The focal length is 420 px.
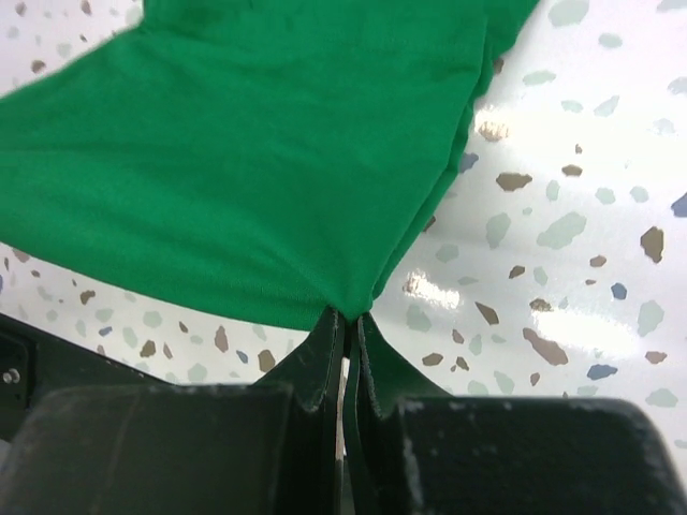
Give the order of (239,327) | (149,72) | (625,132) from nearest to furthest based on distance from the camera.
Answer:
(625,132), (149,72), (239,327)

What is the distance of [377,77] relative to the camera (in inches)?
9.49

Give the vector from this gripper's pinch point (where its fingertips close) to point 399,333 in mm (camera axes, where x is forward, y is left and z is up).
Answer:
(132, -33, -28)

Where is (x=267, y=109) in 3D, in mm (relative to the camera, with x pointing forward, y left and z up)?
(247, 49, 90)

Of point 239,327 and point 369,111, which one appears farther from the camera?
point 239,327

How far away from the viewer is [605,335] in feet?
0.800

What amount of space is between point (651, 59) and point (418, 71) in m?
0.120

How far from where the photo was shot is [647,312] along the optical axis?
0.772ft

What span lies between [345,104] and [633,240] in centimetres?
17.9

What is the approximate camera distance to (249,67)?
0.257 metres

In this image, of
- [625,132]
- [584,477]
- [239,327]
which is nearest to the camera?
[584,477]

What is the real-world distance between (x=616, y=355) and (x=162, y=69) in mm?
324

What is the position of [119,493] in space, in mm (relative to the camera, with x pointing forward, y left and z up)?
(29, 16, -16)

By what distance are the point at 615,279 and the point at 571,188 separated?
5.8 centimetres

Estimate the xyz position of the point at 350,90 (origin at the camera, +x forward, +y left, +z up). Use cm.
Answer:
(24.3, 0.1, 10.0)

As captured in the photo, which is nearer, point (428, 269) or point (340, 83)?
point (340, 83)

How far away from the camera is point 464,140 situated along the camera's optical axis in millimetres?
241

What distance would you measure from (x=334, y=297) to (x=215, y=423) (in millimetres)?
105

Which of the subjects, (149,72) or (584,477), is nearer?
(584,477)

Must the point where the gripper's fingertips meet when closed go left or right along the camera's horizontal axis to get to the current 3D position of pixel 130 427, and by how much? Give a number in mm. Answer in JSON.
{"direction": "left", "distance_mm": 16}

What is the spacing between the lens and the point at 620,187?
0.753 ft

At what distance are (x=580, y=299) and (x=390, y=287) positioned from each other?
114 mm

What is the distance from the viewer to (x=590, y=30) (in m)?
0.222

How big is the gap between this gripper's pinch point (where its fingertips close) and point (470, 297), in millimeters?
137

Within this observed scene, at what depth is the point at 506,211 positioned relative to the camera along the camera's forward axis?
0.819ft

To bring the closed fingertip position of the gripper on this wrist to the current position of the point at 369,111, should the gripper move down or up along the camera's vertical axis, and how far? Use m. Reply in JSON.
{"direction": "up", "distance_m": 0.104}

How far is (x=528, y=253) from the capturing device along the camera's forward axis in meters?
0.249
